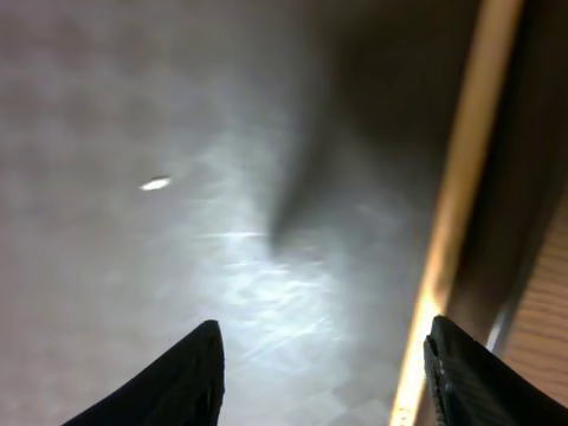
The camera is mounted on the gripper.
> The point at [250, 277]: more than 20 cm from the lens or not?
No.
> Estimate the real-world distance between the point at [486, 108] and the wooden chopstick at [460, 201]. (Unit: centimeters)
~2.6 cm.
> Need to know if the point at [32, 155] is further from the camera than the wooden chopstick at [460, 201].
Yes.
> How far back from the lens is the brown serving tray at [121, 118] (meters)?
~0.116 m.
